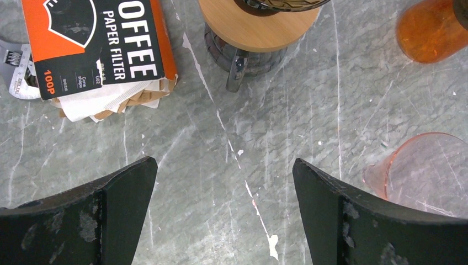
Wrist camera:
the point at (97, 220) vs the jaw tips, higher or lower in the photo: lower
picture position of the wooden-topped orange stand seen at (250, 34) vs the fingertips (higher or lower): higher
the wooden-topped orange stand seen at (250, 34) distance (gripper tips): 0.129 m
